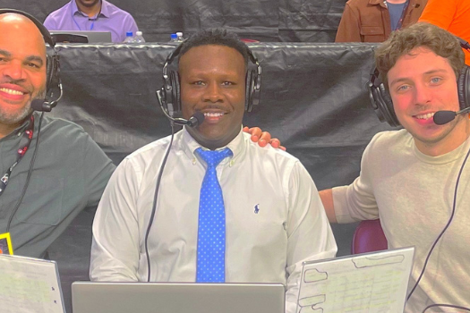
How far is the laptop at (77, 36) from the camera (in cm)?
359.8
